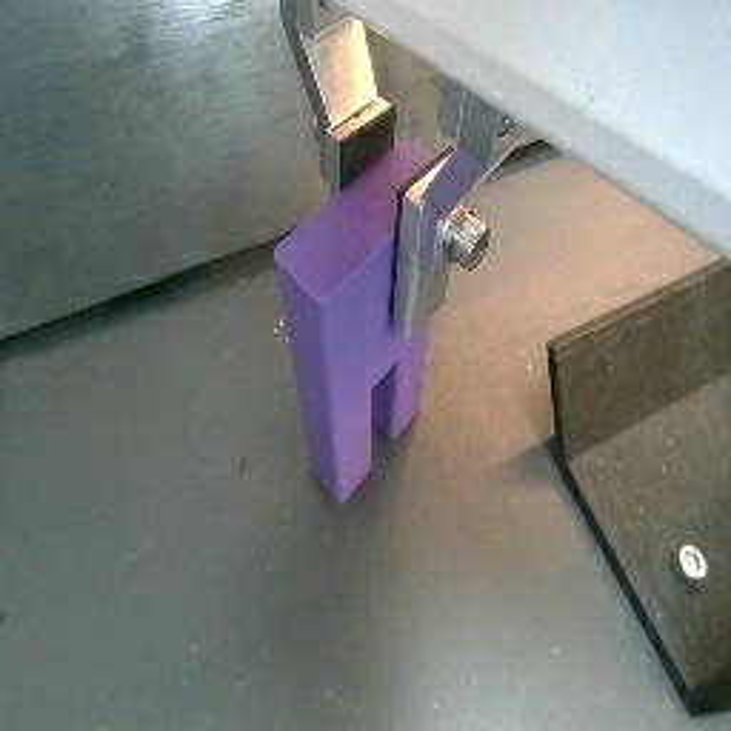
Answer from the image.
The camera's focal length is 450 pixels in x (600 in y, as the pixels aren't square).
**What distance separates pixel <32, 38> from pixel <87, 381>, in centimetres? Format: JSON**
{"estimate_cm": 12.5}

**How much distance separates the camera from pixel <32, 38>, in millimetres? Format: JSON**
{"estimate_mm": 213}

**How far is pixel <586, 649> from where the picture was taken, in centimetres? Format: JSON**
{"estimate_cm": 16.6}

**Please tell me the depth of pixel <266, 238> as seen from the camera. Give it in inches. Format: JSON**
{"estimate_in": 10.0}

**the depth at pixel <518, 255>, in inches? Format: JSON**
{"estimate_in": 10.0}

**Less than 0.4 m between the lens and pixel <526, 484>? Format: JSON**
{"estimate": true}

